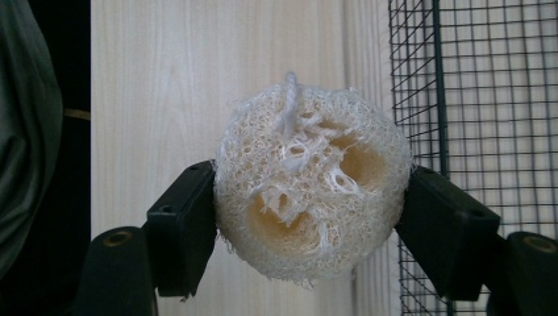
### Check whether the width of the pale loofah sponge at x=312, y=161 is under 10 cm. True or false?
true

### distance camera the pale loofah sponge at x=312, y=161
0.071 m

